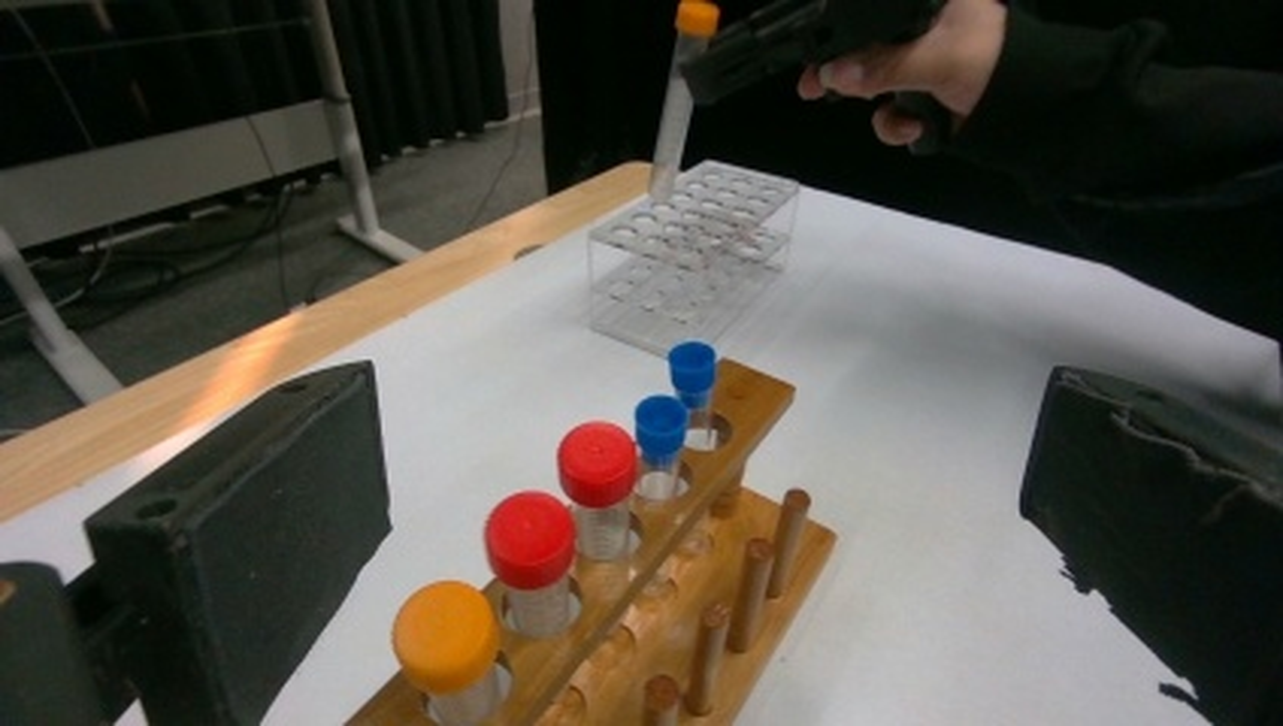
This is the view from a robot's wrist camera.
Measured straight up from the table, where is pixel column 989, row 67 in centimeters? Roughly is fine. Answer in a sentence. Its height is 18 centimeters.
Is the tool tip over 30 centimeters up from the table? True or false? False
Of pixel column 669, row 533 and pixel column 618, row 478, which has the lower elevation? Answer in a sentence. Pixel column 669, row 533 is lower.
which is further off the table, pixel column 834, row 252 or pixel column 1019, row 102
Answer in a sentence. It's pixel column 1019, row 102.
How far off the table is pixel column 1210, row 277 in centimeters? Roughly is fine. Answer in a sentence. Its height is 8 centimeters.
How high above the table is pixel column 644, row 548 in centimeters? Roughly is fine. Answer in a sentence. It's 9 centimeters up.
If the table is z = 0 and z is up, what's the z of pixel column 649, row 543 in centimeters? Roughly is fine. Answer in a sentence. Its height is 9 centimeters.
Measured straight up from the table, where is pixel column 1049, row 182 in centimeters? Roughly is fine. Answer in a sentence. It's 12 centimeters up.
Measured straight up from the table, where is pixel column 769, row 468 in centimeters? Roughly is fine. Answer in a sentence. Its height is 0 centimeters.
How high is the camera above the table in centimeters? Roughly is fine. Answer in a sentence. It's 25 centimeters up.
